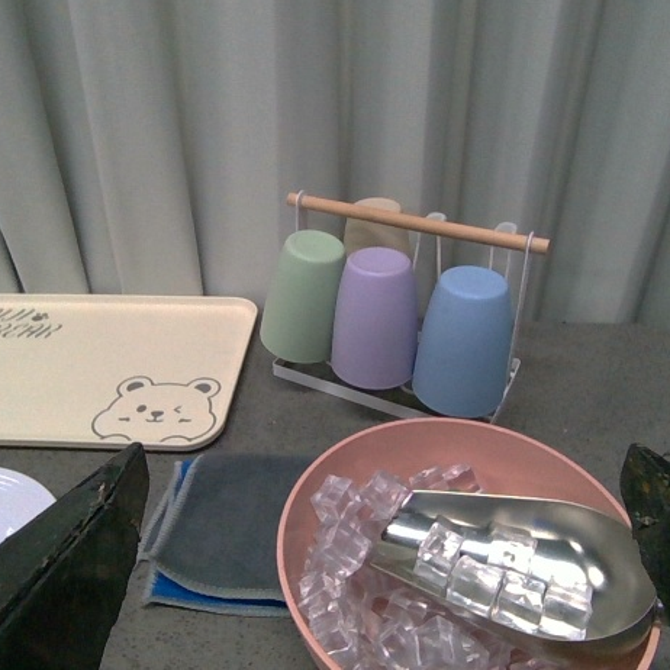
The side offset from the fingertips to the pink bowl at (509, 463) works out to 11.4 cm to the right.
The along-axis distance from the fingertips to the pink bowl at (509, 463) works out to 21.3 cm.
